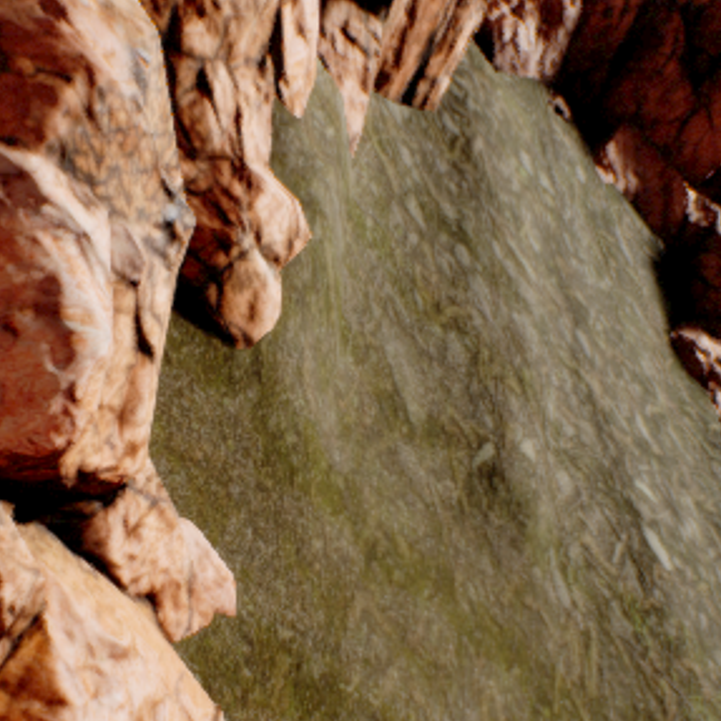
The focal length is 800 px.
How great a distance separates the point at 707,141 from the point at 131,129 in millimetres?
39638

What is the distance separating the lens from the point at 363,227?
18948 mm

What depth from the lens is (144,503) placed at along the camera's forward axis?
9.46m

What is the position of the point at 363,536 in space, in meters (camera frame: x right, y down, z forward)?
(-0.01, 3.27, 14.57)

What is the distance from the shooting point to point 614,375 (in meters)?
29.0

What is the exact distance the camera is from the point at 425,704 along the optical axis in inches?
556

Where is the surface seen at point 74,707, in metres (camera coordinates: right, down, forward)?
(-2.82, 3.43, 7.30)

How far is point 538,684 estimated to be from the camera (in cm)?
1784

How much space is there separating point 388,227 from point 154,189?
1206 cm

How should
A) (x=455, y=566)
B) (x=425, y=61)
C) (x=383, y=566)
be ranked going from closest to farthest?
(x=383, y=566) → (x=455, y=566) → (x=425, y=61)

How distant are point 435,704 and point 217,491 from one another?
20.3 ft

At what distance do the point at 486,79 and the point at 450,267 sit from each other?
11590 millimetres

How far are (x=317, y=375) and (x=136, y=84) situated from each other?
24.2ft

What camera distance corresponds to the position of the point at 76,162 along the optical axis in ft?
24.6

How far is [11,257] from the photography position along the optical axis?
6.59m

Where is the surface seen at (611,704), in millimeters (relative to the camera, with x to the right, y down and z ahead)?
(5991, 8435, 19642)

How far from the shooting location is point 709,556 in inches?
1134

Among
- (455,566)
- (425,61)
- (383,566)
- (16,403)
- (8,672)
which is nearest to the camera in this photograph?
(16,403)

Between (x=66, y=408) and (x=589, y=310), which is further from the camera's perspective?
(x=589, y=310)

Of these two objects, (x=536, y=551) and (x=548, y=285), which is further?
(x=548, y=285)

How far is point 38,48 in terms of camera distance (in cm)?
748

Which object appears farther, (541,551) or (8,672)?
(541,551)

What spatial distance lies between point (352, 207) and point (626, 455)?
13.4 m
